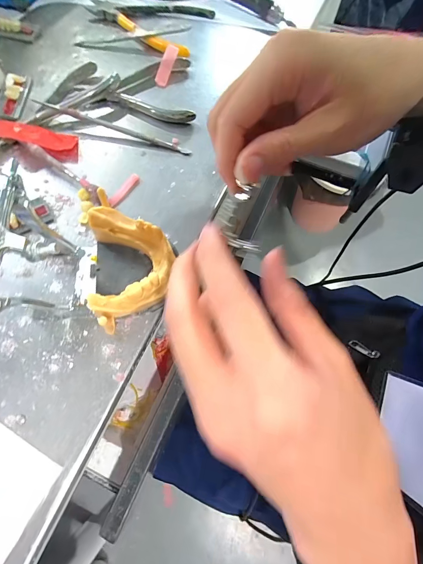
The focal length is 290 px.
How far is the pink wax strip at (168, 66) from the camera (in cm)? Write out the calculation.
Endpoints: (173, 45), (158, 86)
Real span: about 4.6 cm
Apparent span = sqrt((173 - 158)^2 + (86 - 45)^2) = 44 px
Depth = focal length * real span / apparent span = 290 * 4.6 / 44 = 30.3 cm
